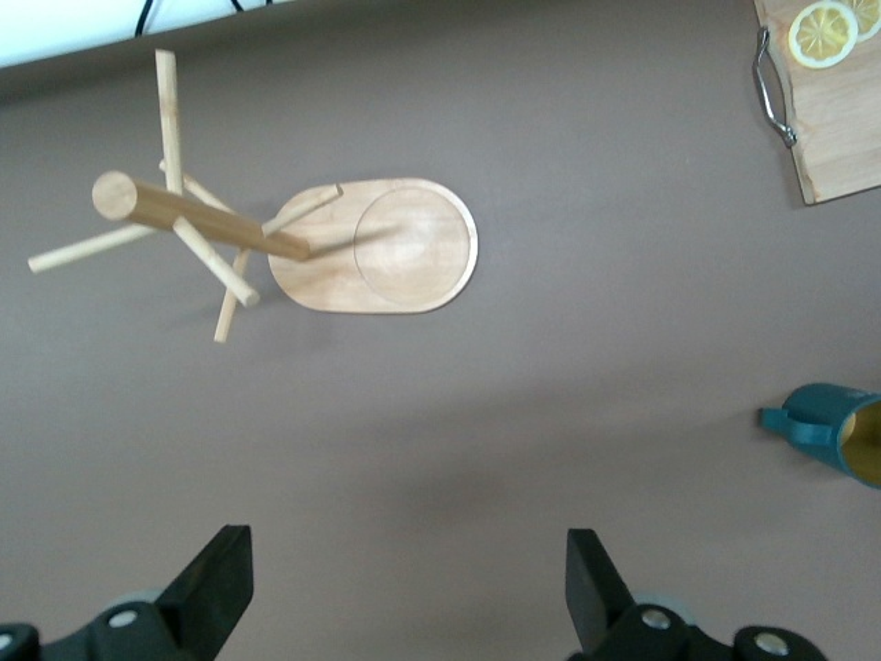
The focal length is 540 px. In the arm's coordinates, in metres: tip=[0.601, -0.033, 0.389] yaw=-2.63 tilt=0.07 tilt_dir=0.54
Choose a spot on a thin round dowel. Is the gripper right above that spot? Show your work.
Thin round dowel: pixel (84, 248)
Spot straight below the gripper: (461, 362)
Offset right in the image ≈ -0.213 m
Offset up in the image ≈ 0.106 m
Image right, in the arm's axes = (cos(yaw), sin(yaw)) = (cos(-2.63), sin(-2.63)) = (-0.872, -0.490)
Image up, in the arm's axes = (-sin(yaw), cos(yaw)) = (0.490, -0.872)
Move = offset right × image right + offset up × image up = -0.213 × (-0.872, -0.490) + 0.106 × (0.490, -0.872) = (0.238, 0.012) m
New position = tip + move = (0.601, -0.033) + (0.238, 0.012) = (0.839, -0.021) m
Distance to move = √(0.238² + 0.012²) = 0.238 m
Lined up (within 0.02 m)? 0.238 ≥ 0.02, so no
